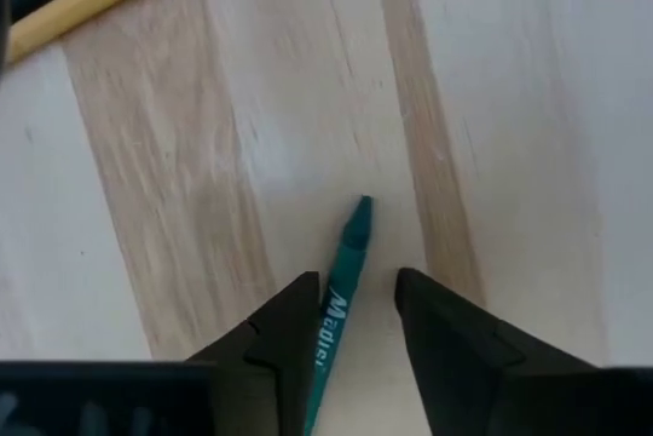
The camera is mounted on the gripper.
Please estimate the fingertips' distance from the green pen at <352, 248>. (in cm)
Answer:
2.4
